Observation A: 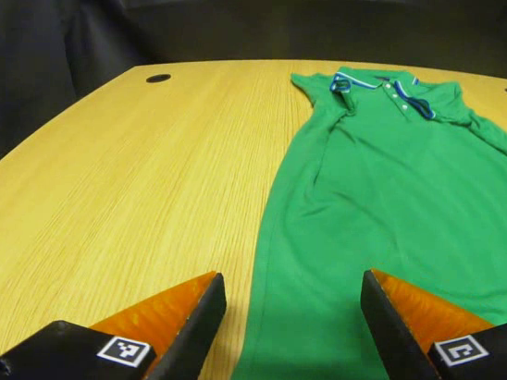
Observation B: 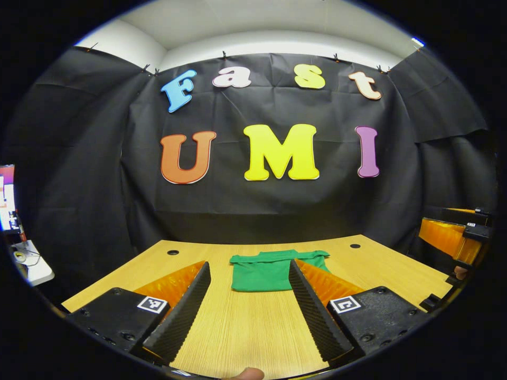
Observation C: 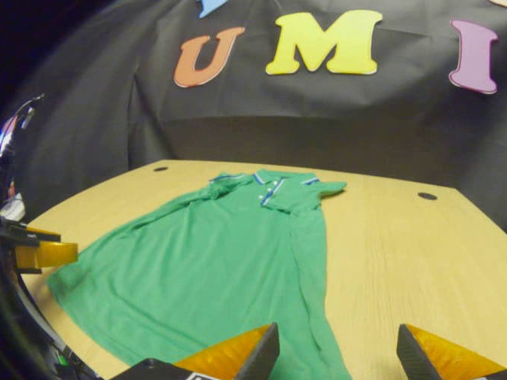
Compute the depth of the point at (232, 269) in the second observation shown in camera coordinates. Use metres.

0.504 metres

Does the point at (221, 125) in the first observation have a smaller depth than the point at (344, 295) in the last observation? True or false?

False

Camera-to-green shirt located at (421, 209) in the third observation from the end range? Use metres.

0.214 metres

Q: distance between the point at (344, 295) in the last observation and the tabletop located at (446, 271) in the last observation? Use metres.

0.159 metres

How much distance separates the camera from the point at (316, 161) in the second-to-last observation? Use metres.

0.715 metres

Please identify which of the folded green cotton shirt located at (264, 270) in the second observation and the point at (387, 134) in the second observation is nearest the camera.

The folded green cotton shirt located at (264, 270) in the second observation

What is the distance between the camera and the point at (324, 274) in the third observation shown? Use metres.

0.268 metres

